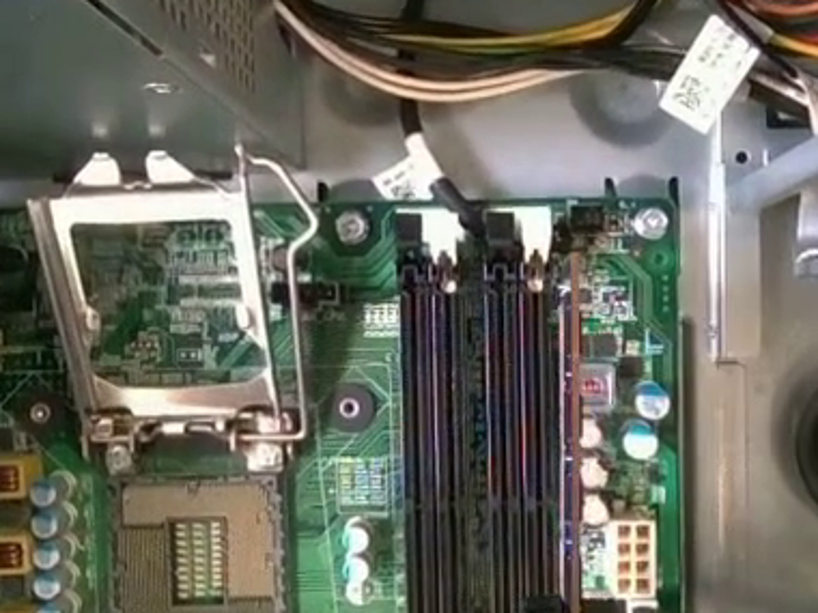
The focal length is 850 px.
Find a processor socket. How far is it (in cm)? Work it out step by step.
Position in the image: (192, 556)
Edge pixels: (117, 563), (280, 563)
Apparent span = 280 - 117 = 163 px
Physical span ~ 3.9 cm
Distance = focal length * physical span / apparent span = 850 * 3.9 / 163 = 20.3 cm
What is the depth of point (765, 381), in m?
0.22
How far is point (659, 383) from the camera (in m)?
0.21
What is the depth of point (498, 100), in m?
0.21
